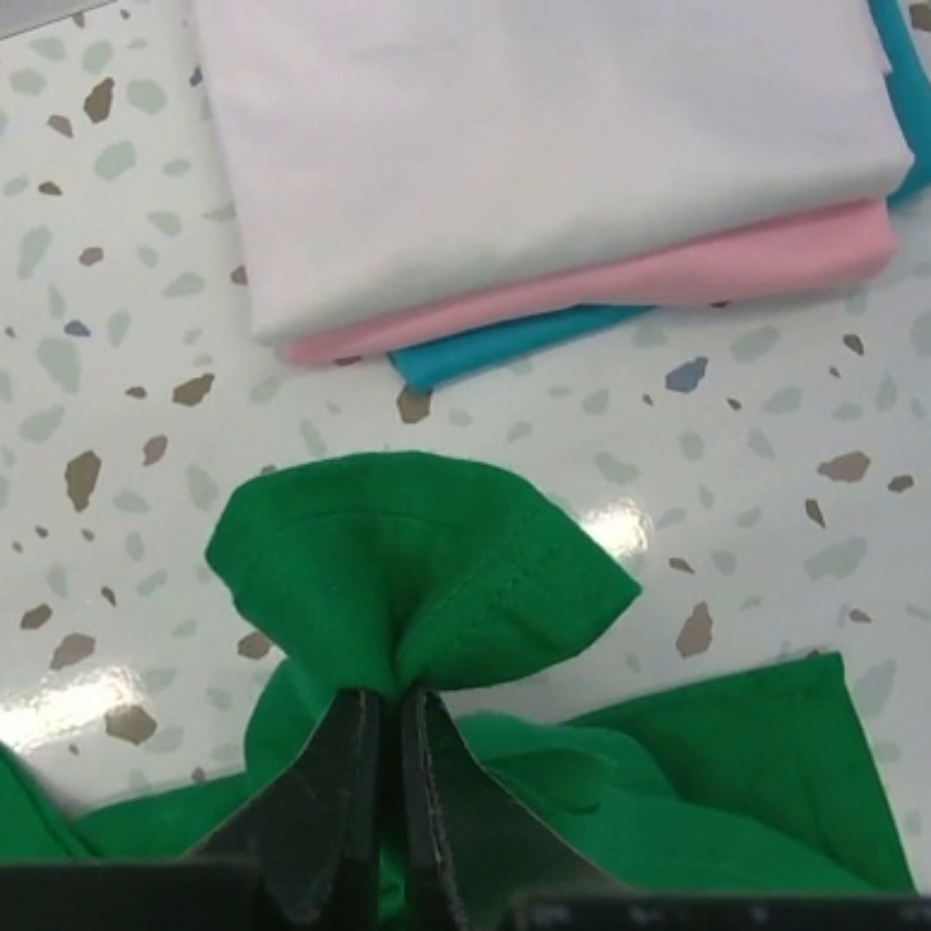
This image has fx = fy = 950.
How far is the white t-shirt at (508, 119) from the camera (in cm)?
33.4
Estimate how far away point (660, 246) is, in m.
0.337
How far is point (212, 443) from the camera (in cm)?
38.8
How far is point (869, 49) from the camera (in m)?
0.325
